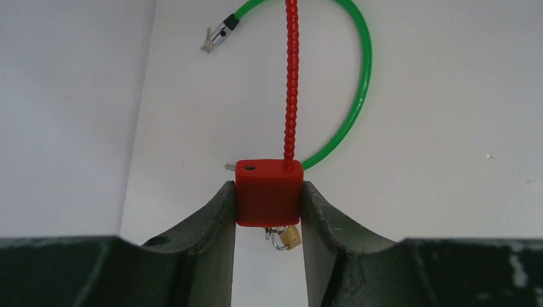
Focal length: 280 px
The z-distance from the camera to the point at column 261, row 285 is seventeen inches.
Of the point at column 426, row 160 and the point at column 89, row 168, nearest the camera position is the point at column 426, row 160.
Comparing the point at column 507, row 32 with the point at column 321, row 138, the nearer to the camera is the point at column 507, row 32.
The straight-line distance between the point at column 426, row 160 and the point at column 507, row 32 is six inches.
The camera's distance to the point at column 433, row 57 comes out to twelve inches.
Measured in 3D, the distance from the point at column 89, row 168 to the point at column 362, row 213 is twenty-one inches.
